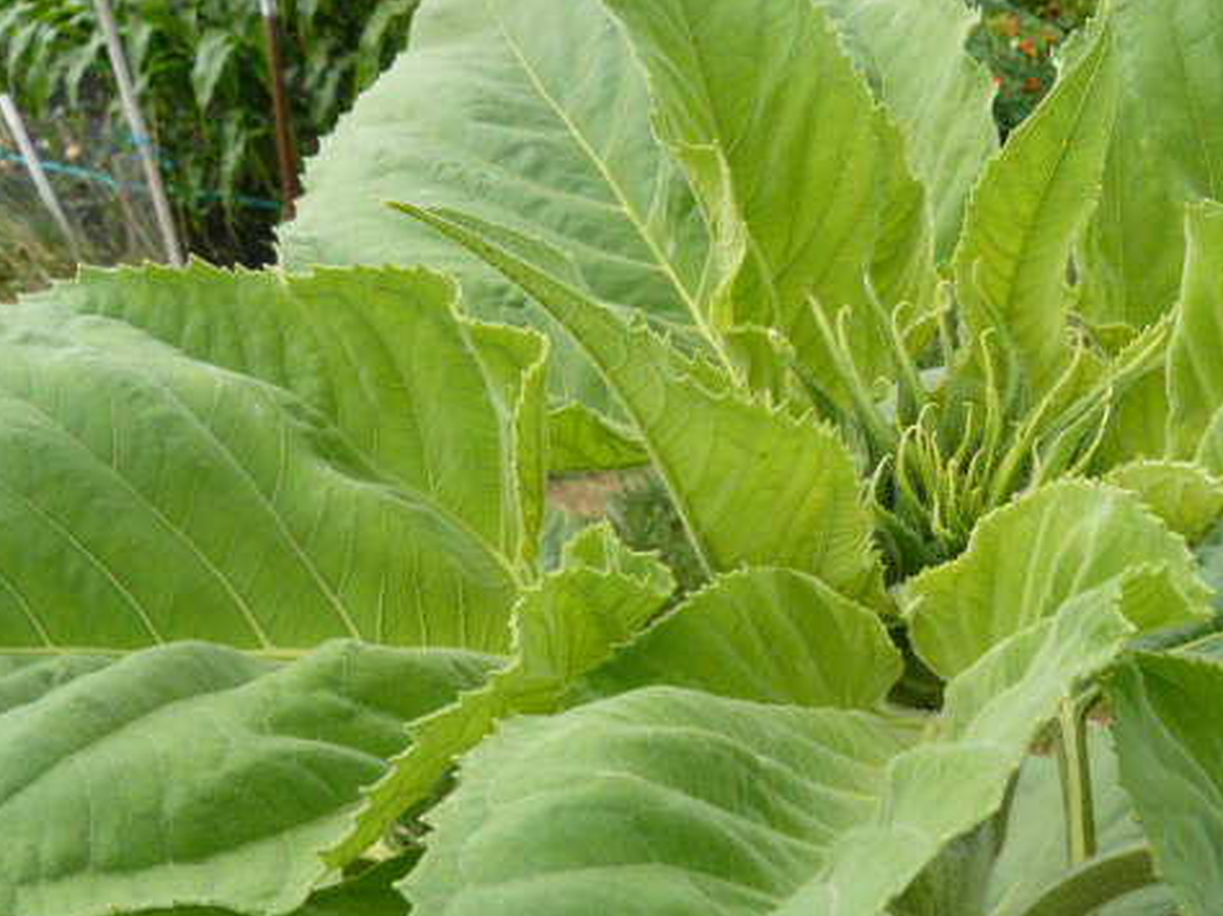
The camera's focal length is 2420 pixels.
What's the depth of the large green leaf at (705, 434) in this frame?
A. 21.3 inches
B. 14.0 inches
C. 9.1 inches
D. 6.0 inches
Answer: A
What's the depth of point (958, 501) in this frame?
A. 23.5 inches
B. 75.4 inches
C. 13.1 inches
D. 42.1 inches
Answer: A
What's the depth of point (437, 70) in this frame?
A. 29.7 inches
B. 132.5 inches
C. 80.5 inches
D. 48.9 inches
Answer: A
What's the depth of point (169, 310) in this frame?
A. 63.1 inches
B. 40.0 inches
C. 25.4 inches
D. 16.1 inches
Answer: C
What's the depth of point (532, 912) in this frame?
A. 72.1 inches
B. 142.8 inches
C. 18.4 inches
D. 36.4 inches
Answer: C
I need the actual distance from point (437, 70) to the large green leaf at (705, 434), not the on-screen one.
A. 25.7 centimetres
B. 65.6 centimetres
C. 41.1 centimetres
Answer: A
